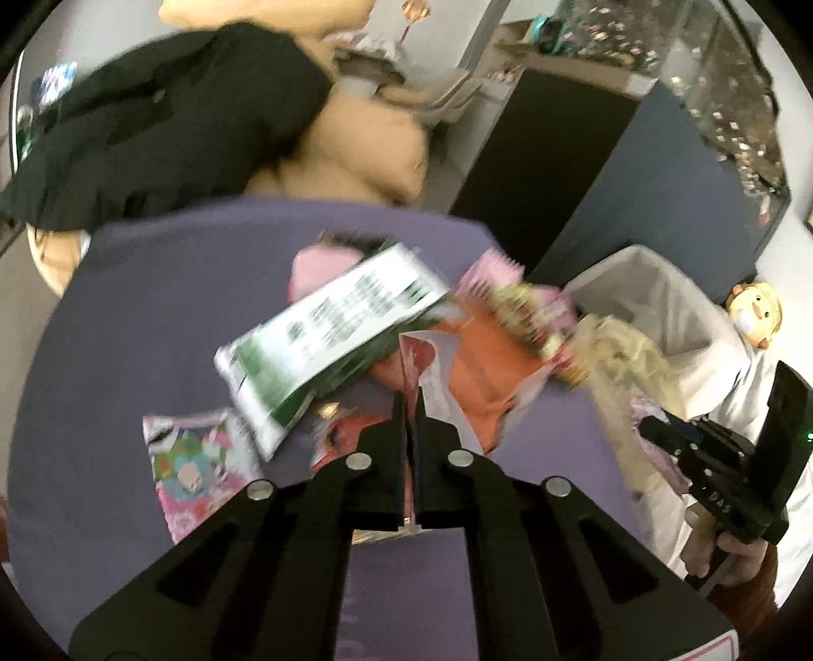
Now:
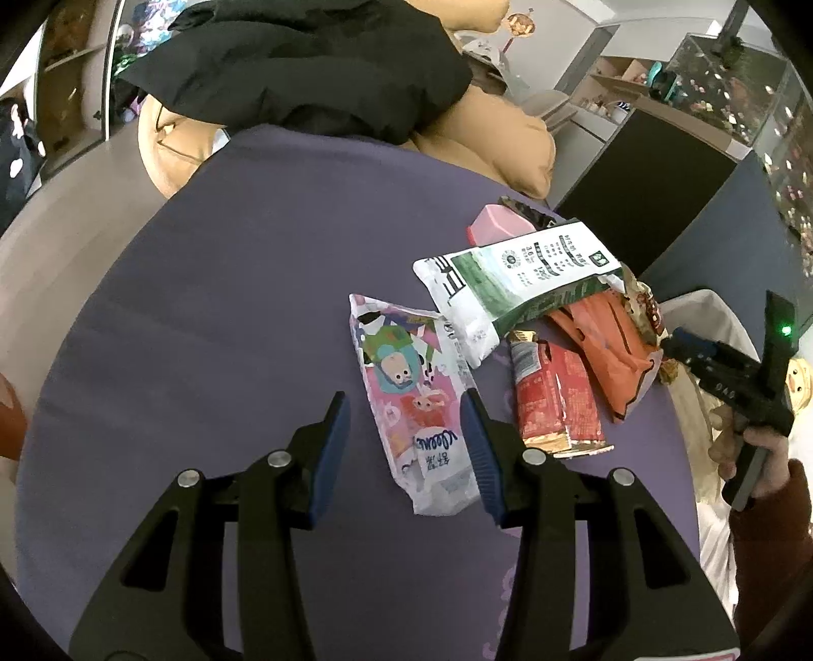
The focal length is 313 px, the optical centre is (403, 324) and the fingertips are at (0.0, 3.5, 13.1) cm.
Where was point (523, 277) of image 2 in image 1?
[306, 351]
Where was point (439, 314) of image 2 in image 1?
[232, 410]
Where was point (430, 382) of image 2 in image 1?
[222, 484]
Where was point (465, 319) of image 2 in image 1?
[252, 413]
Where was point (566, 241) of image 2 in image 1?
[370, 282]
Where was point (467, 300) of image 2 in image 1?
[248, 394]
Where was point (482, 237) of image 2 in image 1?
[296, 293]
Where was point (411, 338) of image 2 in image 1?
[202, 445]
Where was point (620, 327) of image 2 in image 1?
[473, 358]
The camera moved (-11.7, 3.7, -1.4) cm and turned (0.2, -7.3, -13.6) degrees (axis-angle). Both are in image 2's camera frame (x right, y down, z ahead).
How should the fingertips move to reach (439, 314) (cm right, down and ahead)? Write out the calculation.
Match in image 1: (232, 410)
Lens distortion: too large to triangulate
Estimated depth ≈ 18.9 cm
Right of the camera = (x - centre x) * depth / focal length = (439 - 403) * 18.9 / 313 = 2.2 cm
Down from the camera = (y - centre y) * depth / focal length = (314 - 324) * 18.9 / 313 = -0.6 cm
Offset = (right, down, depth) - fingertips = (2.2, -0.6, 18.9) - (0.0, 3.5, 13.1) = (2.2, -4.1, 5.8) cm
Between the fingers? no
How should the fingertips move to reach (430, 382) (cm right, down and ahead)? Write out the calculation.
Match in image 1: (222, 484)
Lens distortion: too large to triangulate
Estimated depth ≈ 15.7 cm
Right of the camera = (x - centre x) * depth / focal length = (430 - 403) * 15.7 / 313 = 1.4 cm
Down from the camera = (y - centre y) * depth / focal length = (382 - 324) * 15.7 / 313 = 2.9 cm
Offset = (right, down, depth) - fingertips = (1.4, 2.9, 15.7) - (0.0, 3.5, 13.1) = (1.4, -0.6, 2.6) cm
Between the fingers? no
